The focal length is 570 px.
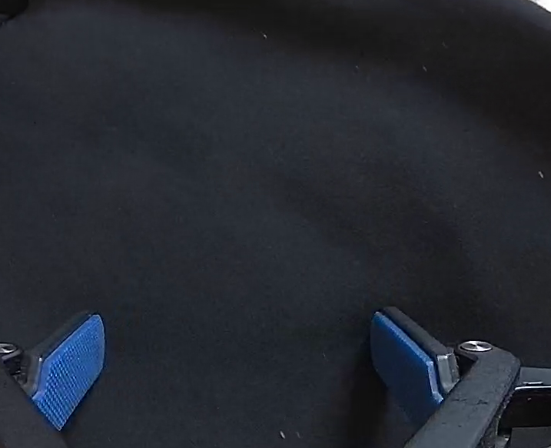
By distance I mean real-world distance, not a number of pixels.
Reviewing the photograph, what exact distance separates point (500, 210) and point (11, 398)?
125 mm

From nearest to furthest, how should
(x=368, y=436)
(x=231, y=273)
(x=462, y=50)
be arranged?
(x=368, y=436) → (x=231, y=273) → (x=462, y=50)

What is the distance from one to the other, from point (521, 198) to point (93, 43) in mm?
153

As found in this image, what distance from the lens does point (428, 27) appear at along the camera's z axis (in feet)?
0.567

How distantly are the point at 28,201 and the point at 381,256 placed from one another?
0.342 feet

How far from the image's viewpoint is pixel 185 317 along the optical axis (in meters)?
0.140

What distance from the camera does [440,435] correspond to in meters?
0.072

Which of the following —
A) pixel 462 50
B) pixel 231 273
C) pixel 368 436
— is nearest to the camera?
pixel 368 436

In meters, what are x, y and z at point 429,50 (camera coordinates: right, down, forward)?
(0.049, -0.054, 0.171)

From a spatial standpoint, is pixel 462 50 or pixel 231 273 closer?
pixel 231 273

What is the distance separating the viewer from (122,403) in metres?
0.131

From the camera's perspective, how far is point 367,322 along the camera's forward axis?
0.451 feet

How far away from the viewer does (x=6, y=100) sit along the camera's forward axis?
186 millimetres

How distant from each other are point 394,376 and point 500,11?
0.122 m

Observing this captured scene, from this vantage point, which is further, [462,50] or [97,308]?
[462,50]

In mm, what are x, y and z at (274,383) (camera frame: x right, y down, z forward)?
(0, 38, 132)

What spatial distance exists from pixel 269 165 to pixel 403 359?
71mm

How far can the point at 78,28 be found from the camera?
0.199m

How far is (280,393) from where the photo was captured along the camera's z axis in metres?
0.131

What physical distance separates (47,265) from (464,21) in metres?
0.147

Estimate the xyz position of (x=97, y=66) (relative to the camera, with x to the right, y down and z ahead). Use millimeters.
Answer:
(-62, -54, 188)

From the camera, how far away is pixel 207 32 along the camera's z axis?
191 millimetres
